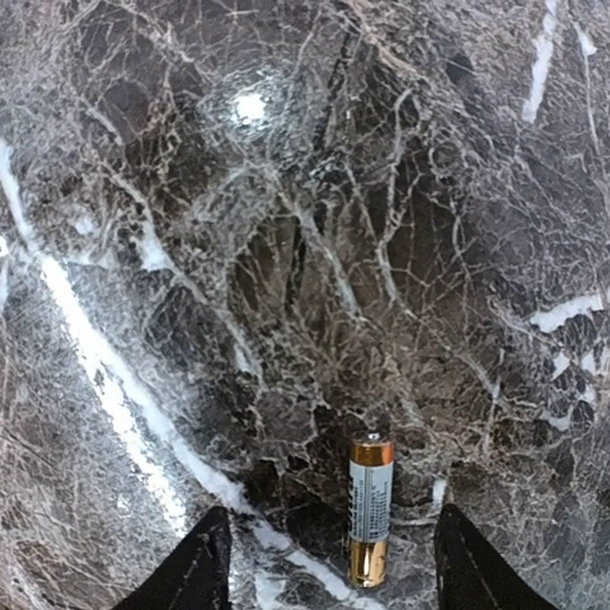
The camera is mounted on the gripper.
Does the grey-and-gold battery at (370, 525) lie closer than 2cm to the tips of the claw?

yes

